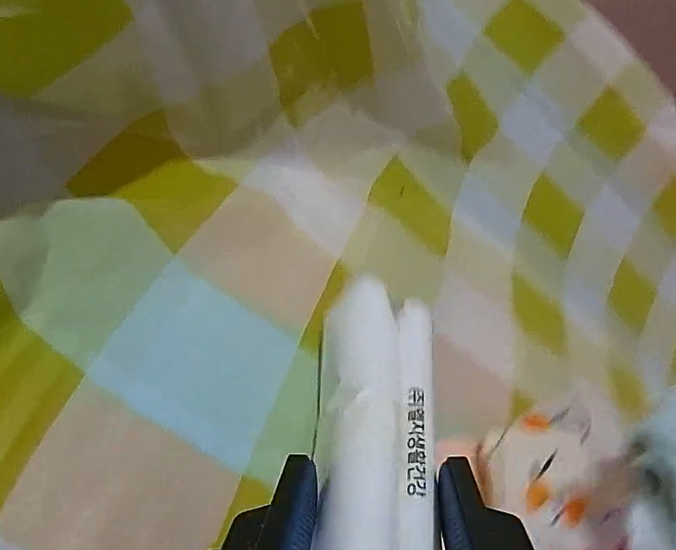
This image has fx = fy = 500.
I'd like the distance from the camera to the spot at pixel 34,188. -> roughly 14.8 cm
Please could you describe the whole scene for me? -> A creased, checked sheet in yellow-green, pale blue, beige and white fills most of the view. At the bottom, white, slim items, one printed with dark Korean lettering, sit between two black gripper fingers. To the lower right there is a blurry pale item with orange and dark markings, next to something pale bluish-green.
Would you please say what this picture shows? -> Two dark gripper fingers are on either side of white, wrapped-looking items, one with Korean text on it, in front of a checked cloth-like material.
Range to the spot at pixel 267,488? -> roughly 14.8 cm
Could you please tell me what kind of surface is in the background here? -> It is a rumpled, checked fabric or sheet in pastel and yellow-green colours.
